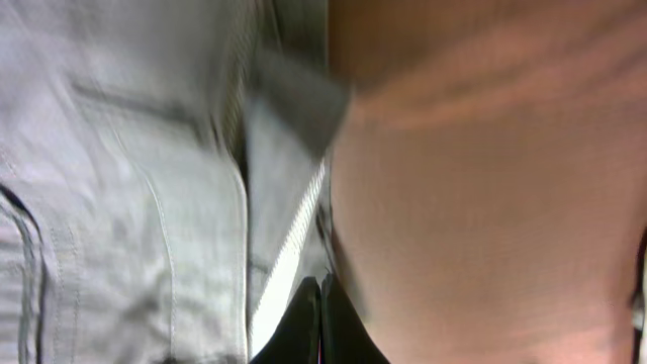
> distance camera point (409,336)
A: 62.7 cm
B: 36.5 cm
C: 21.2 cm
C: 21.2 cm
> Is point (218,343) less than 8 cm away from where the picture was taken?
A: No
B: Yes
A: No
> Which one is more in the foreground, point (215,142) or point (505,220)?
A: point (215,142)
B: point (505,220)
A: point (215,142)
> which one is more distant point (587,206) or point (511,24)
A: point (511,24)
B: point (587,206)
B: point (587,206)
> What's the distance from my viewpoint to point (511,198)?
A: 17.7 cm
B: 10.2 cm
A: 17.7 cm
